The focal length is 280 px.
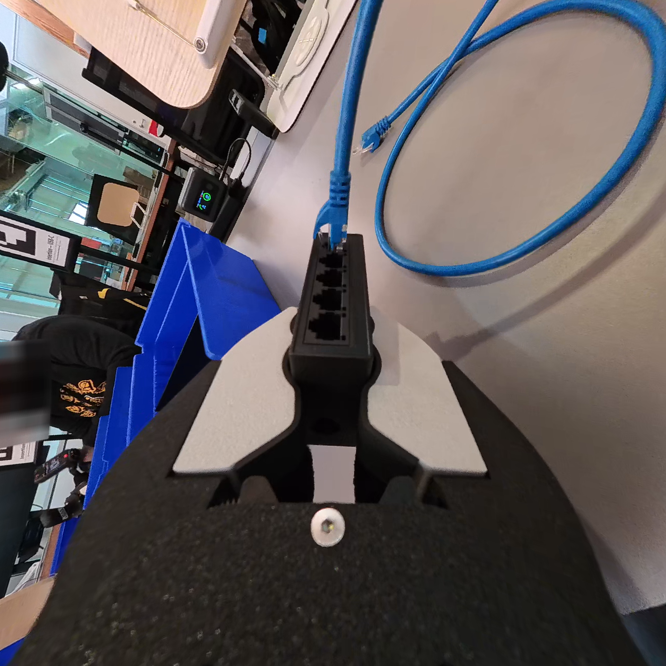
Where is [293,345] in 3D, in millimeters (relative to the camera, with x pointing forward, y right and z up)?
(82, -12, -4)

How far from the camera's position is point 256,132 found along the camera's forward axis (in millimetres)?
543

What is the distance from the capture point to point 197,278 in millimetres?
251

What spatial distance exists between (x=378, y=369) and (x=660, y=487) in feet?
0.36

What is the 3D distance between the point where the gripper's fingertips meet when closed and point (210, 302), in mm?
132

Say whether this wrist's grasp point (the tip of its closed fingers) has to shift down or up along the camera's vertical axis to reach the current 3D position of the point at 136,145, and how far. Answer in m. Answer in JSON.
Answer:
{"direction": "up", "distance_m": 2.679}

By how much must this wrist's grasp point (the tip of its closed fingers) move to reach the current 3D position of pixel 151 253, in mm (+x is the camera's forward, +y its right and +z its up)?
(2239, -1547, 666)

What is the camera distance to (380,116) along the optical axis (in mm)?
260

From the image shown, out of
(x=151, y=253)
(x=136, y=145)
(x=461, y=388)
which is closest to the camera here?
(x=461, y=388)

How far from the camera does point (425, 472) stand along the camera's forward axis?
0.06 metres

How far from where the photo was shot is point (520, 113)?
0.16 metres

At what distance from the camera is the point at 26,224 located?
2.370 feet

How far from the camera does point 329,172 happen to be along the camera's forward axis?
1.015 feet

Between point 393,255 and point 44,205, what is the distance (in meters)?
7.30

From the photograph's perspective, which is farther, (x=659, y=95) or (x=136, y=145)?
(x=136, y=145)

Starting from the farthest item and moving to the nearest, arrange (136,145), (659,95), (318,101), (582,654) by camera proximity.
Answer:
1. (136,145)
2. (318,101)
3. (659,95)
4. (582,654)

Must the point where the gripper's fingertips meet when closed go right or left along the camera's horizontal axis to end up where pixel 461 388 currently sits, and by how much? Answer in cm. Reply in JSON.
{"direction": "right", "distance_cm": 4.0}

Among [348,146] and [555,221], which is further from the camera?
[555,221]

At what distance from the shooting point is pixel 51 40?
3753 mm

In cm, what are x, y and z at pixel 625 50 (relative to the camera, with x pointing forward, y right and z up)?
(13.2, 13.8, 13.3)

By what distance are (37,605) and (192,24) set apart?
1.15 m

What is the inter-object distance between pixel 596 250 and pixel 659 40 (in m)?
0.09

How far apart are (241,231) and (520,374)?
471 mm

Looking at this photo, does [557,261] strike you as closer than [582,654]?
No

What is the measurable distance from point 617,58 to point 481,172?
0.07 meters

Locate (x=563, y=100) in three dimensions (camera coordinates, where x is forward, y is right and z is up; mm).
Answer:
(147, 121, 123)

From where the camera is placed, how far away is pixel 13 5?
112.22 inches
